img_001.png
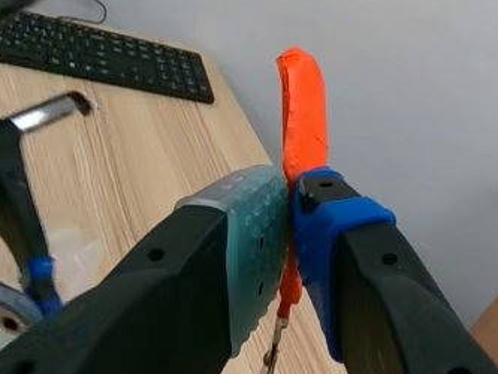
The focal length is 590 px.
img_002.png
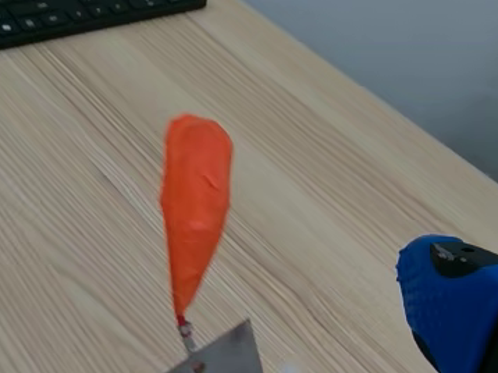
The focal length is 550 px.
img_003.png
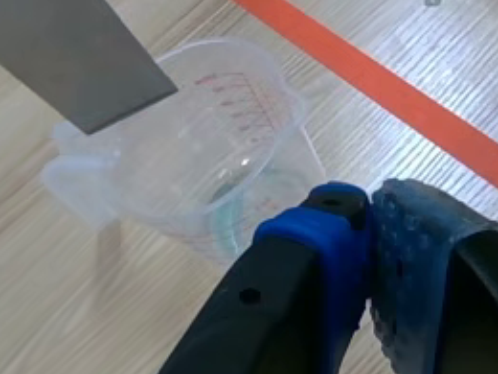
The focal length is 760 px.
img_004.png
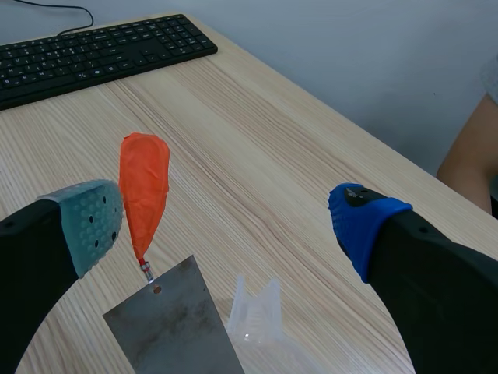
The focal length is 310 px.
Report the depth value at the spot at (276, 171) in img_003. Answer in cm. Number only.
32.2
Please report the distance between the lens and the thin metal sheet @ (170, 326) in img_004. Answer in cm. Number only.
13.4
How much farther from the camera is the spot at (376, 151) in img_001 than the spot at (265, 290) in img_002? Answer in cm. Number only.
63.3
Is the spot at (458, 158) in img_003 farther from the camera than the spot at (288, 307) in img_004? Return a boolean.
true
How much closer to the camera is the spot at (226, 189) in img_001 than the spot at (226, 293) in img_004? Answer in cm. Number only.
14.0
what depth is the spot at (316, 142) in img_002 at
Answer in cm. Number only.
42.6
